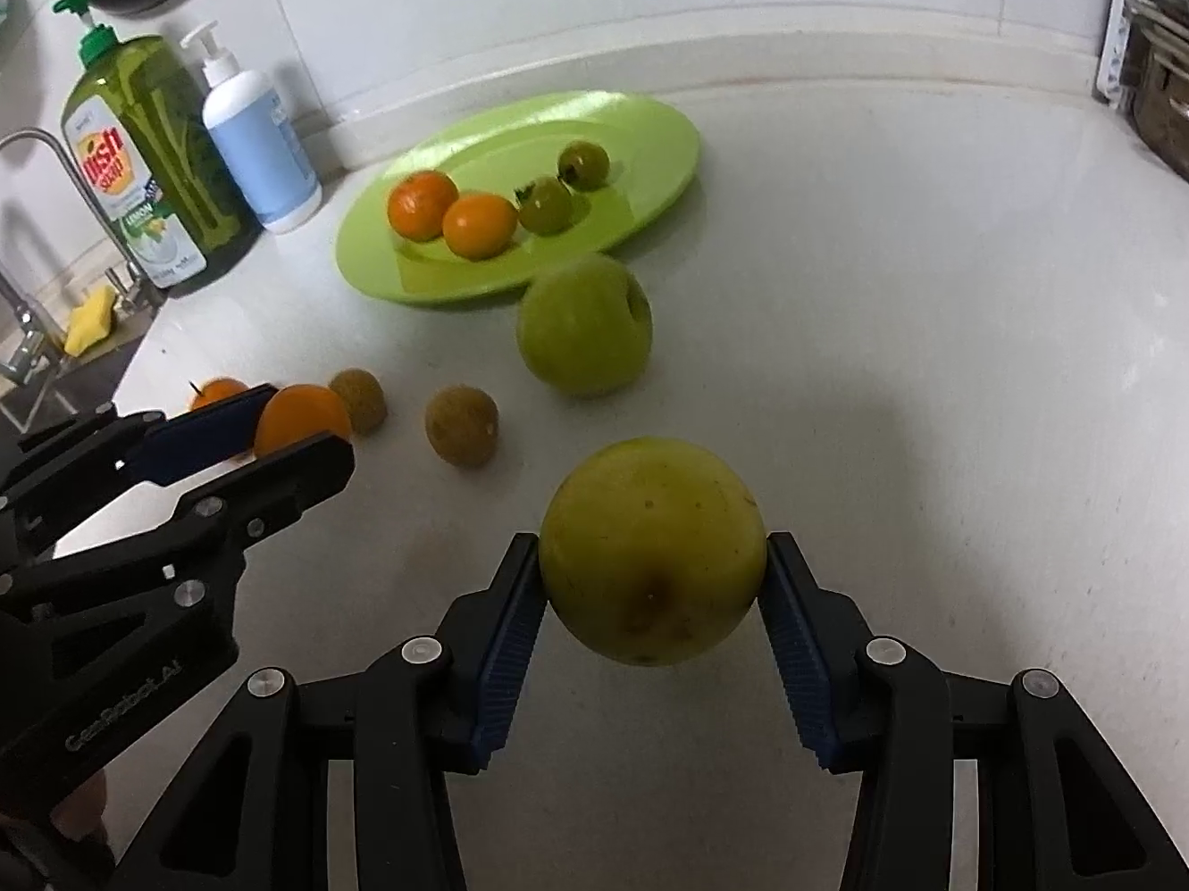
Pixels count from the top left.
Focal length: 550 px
With only rightward moves allowed in the camera's view, which of the large yellow-green round fruit near 651,538 or the small brown fruit near 463,417 should be moved to close the gap between them?
A: the large yellow-green round fruit B: the small brown fruit
B: the small brown fruit
In 'the small brown fruit near 463,417 is ___ the camera than the large yellow-green round fruit near 651,538', which phrase, closer to or farther from, would make the sentence wrong?
A: farther from B: closer to
B: closer to
Approaching the large yellow-green round fruit near 651,538 to sweep it apart from the small brown fruit near 463,417: come at it from the left or right, in camera terms?
A: left B: right
A: left
A helper must lay a rope straight from the camera to one object. Which requires the longest rope, the small brown fruit near 463,417 or the large yellow-green round fruit near 651,538?
A: the small brown fruit B: the large yellow-green round fruit
A: the small brown fruit
